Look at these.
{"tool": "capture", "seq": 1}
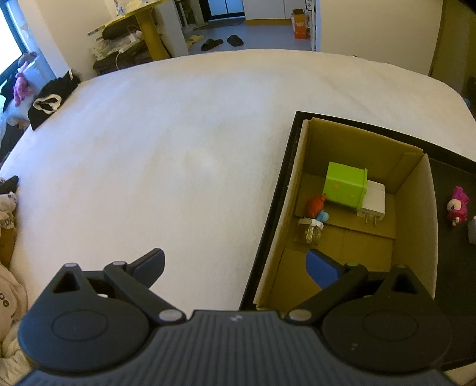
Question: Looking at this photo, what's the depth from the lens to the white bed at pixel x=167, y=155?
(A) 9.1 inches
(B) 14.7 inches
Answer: (B) 14.7 inches

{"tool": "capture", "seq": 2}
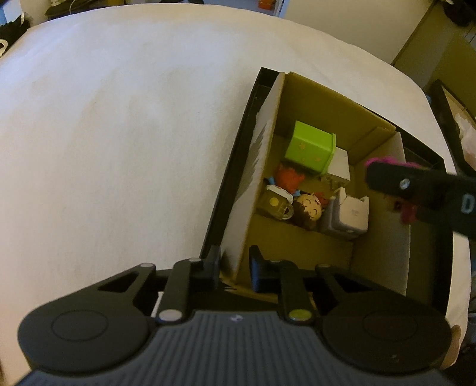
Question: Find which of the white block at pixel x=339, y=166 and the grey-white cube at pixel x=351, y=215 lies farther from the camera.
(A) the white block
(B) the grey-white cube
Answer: (A) the white block

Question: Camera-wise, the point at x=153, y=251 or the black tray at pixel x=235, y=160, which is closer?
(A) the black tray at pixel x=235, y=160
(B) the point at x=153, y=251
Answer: (B) the point at x=153, y=251

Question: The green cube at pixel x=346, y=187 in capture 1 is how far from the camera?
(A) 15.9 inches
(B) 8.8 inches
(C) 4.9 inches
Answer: (B) 8.8 inches

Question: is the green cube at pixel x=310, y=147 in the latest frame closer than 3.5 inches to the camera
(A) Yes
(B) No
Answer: (B) No

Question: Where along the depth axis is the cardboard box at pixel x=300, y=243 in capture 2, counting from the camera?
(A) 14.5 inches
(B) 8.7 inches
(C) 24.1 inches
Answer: (B) 8.7 inches

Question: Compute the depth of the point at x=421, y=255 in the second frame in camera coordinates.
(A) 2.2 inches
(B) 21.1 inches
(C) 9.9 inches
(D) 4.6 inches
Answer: (C) 9.9 inches

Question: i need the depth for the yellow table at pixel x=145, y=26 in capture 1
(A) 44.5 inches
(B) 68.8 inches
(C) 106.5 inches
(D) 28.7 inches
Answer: (D) 28.7 inches

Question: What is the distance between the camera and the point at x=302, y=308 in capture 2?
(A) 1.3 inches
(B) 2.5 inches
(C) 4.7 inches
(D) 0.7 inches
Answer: (B) 2.5 inches

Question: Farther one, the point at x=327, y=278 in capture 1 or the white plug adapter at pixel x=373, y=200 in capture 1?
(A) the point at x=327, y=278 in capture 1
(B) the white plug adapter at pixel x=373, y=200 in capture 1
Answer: (B) the white plug adapter at pixel x=373, y=200 in capture 1

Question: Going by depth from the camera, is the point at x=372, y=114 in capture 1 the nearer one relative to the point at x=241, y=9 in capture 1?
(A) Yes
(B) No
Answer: (A) Yes

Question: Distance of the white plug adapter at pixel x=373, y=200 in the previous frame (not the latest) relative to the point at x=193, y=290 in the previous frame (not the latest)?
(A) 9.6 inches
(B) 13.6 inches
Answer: (A) 9.6 inches

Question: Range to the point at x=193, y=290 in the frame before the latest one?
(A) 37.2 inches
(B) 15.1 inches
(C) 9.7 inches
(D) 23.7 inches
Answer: (C) 9.7 inches

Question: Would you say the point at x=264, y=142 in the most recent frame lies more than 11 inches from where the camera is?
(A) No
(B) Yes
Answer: (A) No

